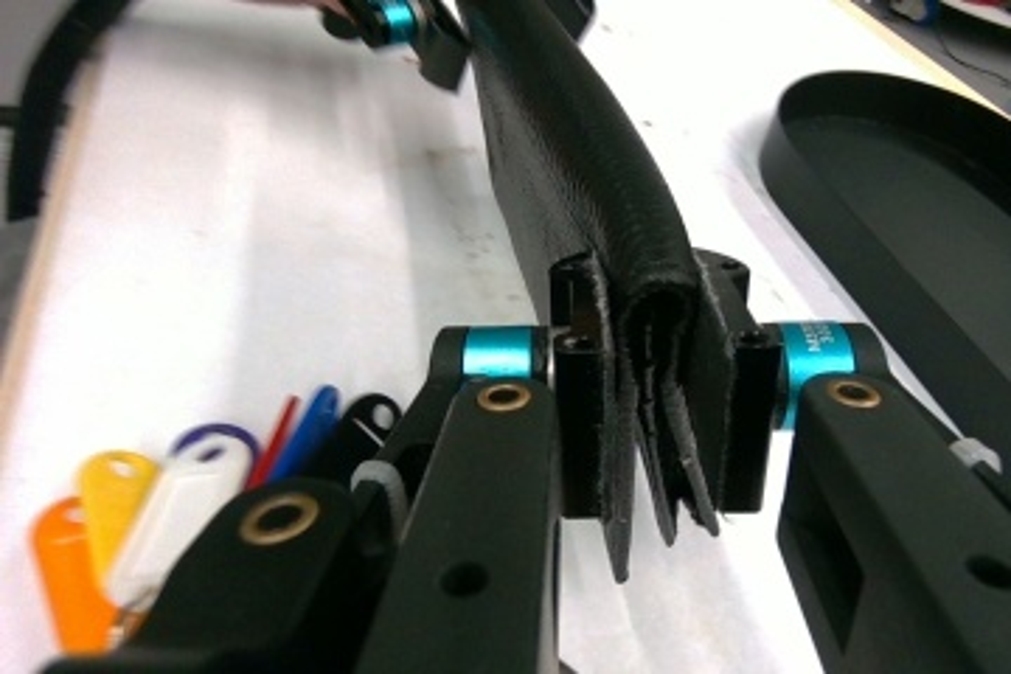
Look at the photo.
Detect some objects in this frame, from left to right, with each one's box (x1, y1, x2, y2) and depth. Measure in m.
- orange plastic key tag: [31, 497, 115, 654]; 0.137 m
- yellow plastic key tag: [79, 449, 157, 584]; 0.150 m
- white plastic key tag: [104, 435, 253, 607]; 0.154 m
- red plastic key tag: [247, 396, 300, 489]; 0.177 m
- blue plastic key tag: [267, 385, 340, 483]; 0.169 m
- black plastic key tag: [298, 393, 402, 486]; 0.174 m

